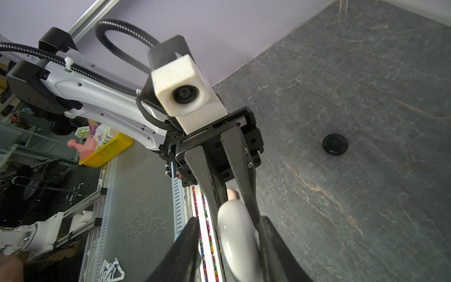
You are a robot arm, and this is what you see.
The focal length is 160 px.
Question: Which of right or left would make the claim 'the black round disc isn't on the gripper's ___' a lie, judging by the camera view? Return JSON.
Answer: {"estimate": "right"}

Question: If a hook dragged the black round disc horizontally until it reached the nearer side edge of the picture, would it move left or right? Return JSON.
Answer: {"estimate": "right"}

